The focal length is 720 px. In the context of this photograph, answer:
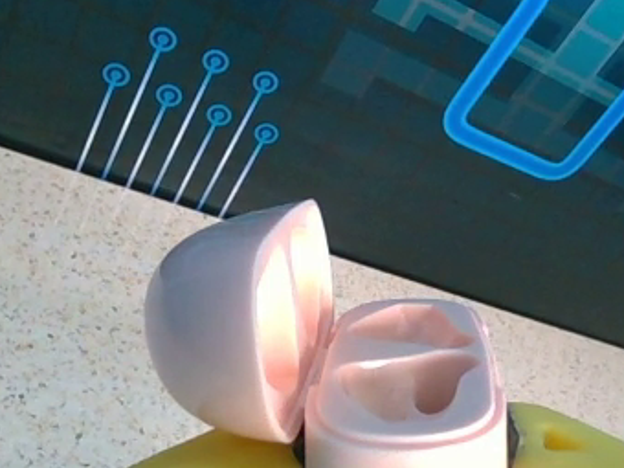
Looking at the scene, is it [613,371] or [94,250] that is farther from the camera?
[613,371]

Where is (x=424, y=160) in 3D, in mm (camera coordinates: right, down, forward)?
(89, -58, 555)

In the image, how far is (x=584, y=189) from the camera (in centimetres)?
58.1

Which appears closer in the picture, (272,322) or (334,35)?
(272,322)

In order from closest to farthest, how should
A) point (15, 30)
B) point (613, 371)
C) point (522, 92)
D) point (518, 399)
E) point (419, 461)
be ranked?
point (419, 461)
point (15, 30)
point (522, 92)
point (518, 399)
point (613, 371)

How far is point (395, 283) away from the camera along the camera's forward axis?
2.052ft

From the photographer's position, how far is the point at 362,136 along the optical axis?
1.767ft

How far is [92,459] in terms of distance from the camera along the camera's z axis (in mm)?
403

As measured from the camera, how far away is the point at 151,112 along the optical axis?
520 millimetres

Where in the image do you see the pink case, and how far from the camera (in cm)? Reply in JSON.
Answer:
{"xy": [402, 435], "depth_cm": 6.6}

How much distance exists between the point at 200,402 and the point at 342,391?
0.047 ft

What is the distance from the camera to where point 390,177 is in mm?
565

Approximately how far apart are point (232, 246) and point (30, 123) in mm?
491

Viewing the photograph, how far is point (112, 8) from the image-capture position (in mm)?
467

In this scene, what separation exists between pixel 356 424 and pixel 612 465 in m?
0.03

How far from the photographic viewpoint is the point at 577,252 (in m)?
0.63

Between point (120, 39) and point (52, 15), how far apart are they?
0.140ft

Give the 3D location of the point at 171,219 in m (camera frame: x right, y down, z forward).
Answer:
(-0.104, -0.012, 0.554)
